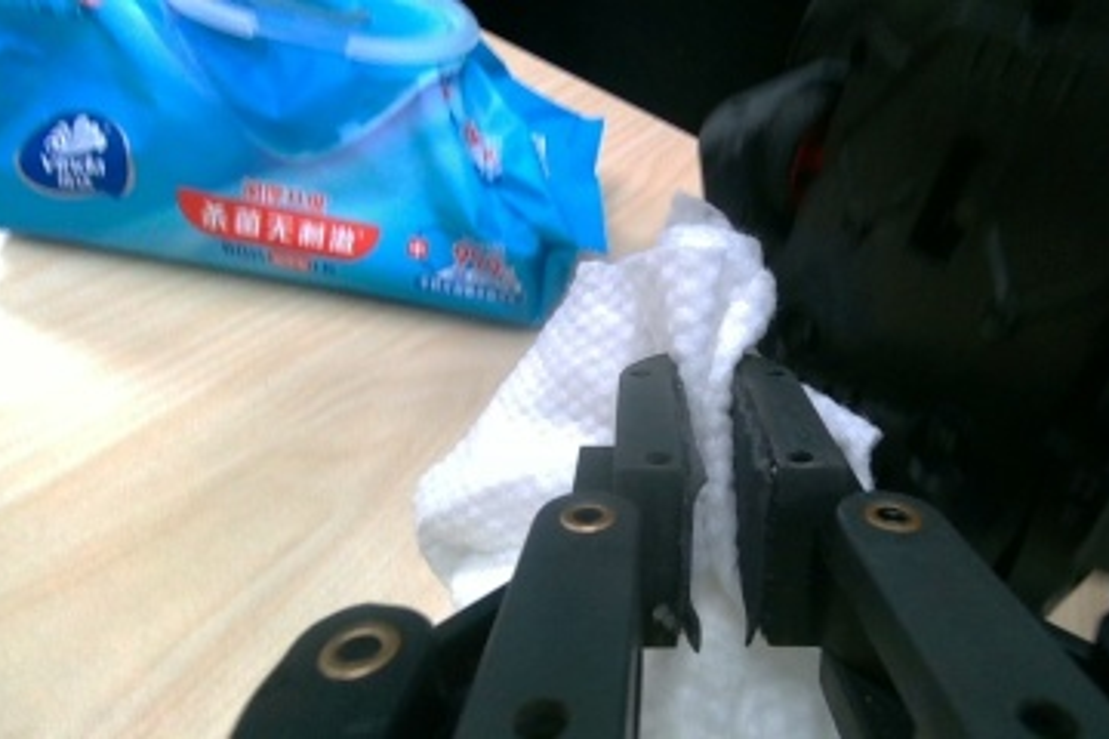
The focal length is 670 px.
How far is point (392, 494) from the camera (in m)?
0.196
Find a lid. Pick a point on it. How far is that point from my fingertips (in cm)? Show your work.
Where the fingertips would meet: at (695, 414), depth ≈ 11.4 cm
Lid: at (386, 32), depth ≈ 23.4 cm
Ahead = object depth - fingertip depth = 23.4 - 11.4 = 12.0 cm
Right of the fingertips ≈ -9.8 cm
Down from the fingertips ≈ -12.7 cm
Distance = √(ahead² + right² + down²) = √(12.0² + (-9.8)² + (-12.7)²) = 20.0 cm
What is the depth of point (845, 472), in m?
0.077
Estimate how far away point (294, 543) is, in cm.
17.9
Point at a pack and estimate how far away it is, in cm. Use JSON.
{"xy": [309, 143], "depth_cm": 21.6}
